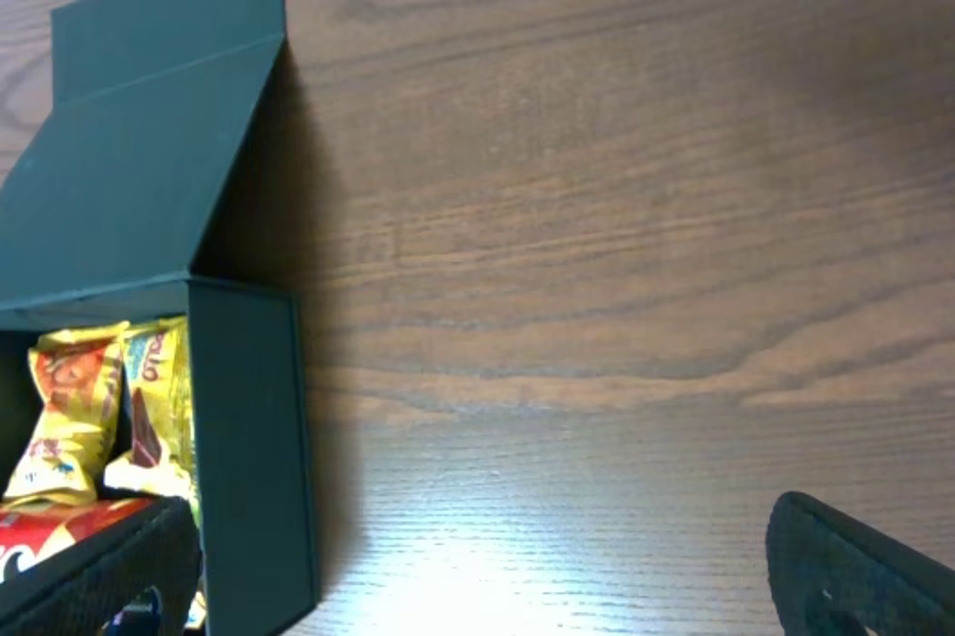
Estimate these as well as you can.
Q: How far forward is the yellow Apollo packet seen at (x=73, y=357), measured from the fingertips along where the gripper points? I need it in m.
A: 0.248
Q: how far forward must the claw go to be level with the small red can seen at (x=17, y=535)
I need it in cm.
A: 16.7
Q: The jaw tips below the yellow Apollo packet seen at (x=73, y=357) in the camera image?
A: Yes.
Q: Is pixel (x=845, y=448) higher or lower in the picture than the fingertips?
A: Higher.
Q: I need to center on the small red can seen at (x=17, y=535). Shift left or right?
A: left
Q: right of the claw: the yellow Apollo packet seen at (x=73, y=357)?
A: No.
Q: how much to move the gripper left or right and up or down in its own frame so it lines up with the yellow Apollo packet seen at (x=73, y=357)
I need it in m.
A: left: 0.251; down: 0.098
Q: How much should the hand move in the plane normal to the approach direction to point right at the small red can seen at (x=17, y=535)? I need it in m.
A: left: 0.249; down: 0.164
